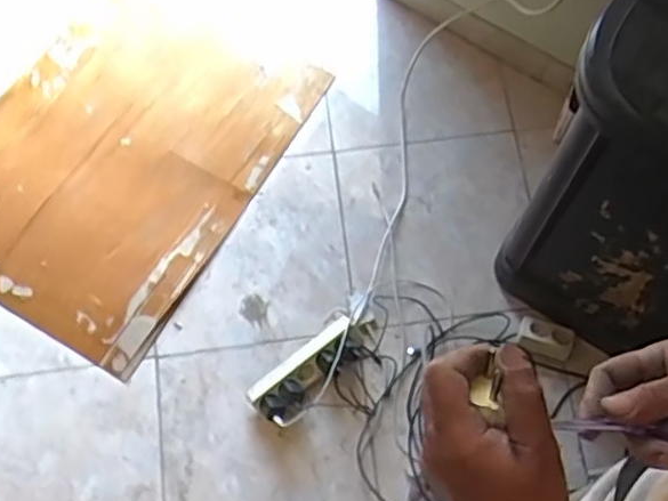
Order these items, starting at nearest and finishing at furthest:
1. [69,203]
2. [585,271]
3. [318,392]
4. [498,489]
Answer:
[498,489]
[585,271]
[318,392]
[69,203]

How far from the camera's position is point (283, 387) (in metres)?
1.442

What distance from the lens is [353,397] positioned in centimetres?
144.4

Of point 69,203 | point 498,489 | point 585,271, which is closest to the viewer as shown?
point 498,489

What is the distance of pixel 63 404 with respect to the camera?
1.529 meters

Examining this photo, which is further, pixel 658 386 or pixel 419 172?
pixel 419 172

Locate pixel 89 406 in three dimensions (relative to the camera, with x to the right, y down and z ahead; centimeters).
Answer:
(-48.3, 31.1, 151.9)

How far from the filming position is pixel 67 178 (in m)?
1.670

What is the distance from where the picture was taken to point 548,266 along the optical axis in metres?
1.327

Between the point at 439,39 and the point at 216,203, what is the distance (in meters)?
0.667

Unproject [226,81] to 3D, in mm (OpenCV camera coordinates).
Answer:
(-240, -381, 1707)

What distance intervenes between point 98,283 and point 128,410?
10.59 inches

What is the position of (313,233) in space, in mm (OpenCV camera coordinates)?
(-43, -37, 1606)

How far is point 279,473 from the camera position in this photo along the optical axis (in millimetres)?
1439

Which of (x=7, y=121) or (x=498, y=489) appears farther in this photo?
(x=7, y=121)

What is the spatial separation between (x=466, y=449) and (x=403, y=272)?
46.60 inches

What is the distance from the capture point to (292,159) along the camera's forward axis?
1.701 metres

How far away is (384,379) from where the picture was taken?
4.861 ft

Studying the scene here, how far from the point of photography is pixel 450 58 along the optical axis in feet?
5.882

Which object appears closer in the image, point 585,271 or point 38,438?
point 585,271

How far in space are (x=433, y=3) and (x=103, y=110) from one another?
2.644ft

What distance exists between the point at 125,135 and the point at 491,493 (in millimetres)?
1458

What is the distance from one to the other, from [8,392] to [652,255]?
1243 millimetres
